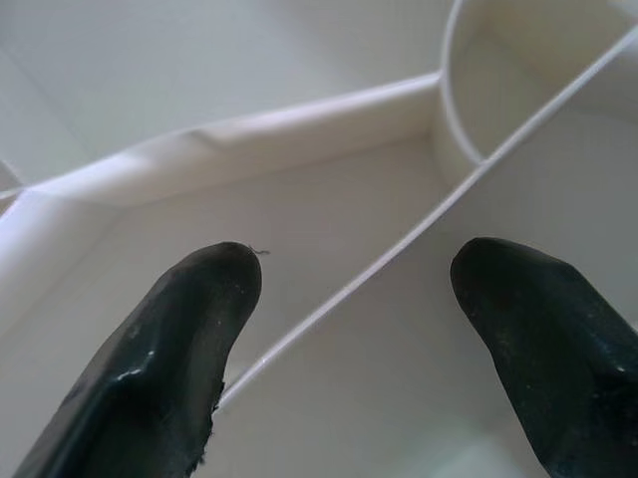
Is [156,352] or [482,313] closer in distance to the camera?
[156,352]

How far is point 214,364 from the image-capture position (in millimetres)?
77

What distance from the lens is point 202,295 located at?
7.3 centimetres

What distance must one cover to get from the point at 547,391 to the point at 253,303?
0.216ft

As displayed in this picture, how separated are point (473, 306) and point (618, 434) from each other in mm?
38

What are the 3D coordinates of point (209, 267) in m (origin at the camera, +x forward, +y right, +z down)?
(0.079, -0.024, 0.005)

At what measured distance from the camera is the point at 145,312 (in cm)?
6.4

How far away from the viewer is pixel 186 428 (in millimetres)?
66

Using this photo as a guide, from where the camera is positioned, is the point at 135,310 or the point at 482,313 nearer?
the point at 135,310

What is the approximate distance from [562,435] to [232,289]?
6.5cm

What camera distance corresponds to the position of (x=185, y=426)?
65 millimetres

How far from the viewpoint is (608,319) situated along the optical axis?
6.2cm

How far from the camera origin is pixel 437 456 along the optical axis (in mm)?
98

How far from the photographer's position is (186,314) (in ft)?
0.220

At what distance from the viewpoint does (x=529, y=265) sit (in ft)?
0.245

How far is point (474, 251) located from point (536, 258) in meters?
0.016

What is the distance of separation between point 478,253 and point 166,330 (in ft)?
0.215

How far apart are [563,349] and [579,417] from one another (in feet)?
0.034

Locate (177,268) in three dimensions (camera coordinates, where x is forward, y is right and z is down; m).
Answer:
(0.076, -0.029, 0.005)

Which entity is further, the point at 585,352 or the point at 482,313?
the point at 482,313

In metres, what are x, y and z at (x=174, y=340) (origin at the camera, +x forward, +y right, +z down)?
(0.063, -0.025, 0.016)
